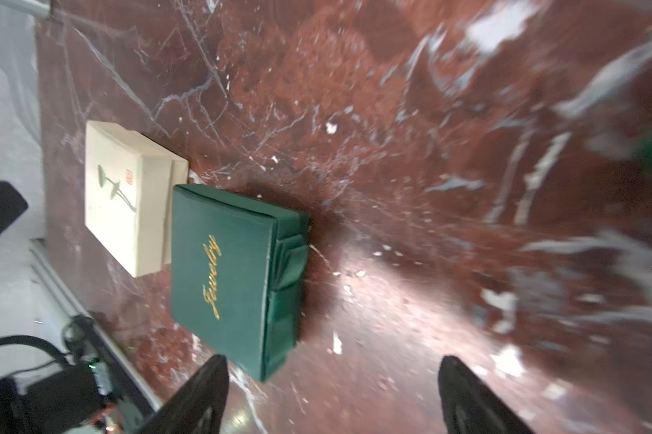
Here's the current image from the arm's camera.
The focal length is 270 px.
Lining the jaws up with the green box located at column 238, row 238 requires a translation of 2 inches to the left and 1 inch up.
Relative to the camera, the green box located at column 238, row 238 sits at a depth of 5 inches.
